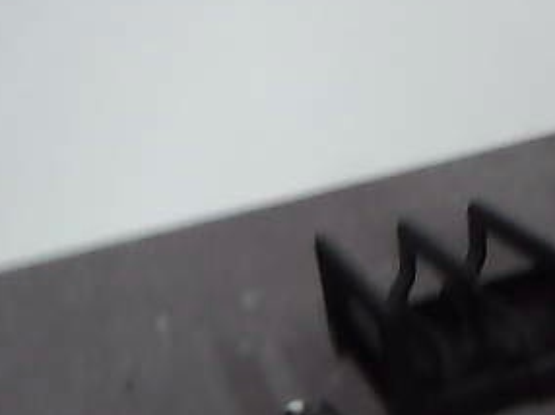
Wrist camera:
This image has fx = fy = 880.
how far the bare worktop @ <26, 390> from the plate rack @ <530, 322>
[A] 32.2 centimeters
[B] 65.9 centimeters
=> A
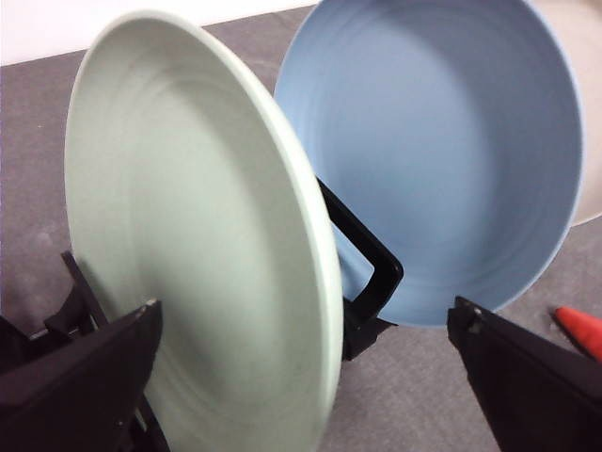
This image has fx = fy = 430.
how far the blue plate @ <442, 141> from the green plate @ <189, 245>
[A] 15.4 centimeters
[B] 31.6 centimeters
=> A
